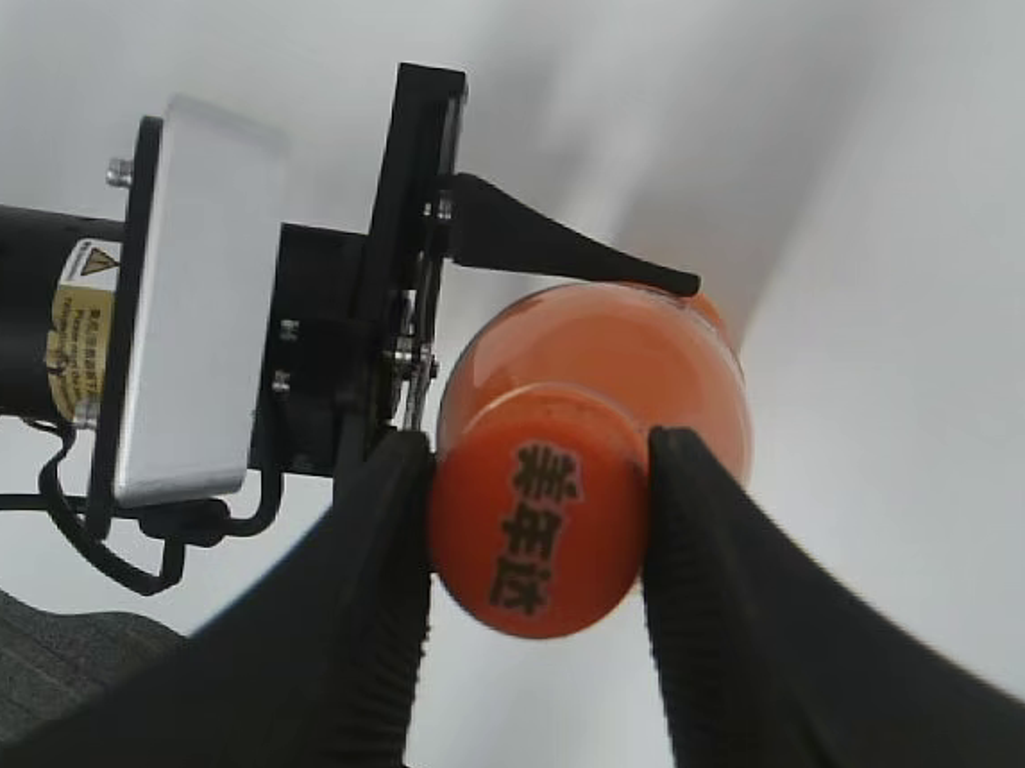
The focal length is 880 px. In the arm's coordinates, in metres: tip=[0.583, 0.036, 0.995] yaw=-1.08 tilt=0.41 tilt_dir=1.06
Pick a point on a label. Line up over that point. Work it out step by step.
Label: pixel (76, 339)
Spot straight below the gripper: (543, 498)
Gap right in the image ≈ -0.131 m
Gap up in the image ≈ 0.012 m
Image right, in the arm's axes = (cos(yaw), sin(yaw)) = (cos(-1.08), sin(-1.08)) = (0.471, -0.882)
Image up, in the arm's axes = (-sin(yaw), cos(yaw)) = (0.882, 0.471)
Move = gap right × image right + gap up × image up = -0.131 × (0.471, -0.882) + 0.012 × (0.882, 0.471) = (-0.051, 0.121) m
New position = tip + move = (0.583, 0.036) + (-0.051, 0.121) = (0.532, 0.157) m
Length of the move = √((-0.051)² + 0.121²) = 0.131 m
Already lined up (within 0.02 m)? 0.131 ≥ 0.02, so no
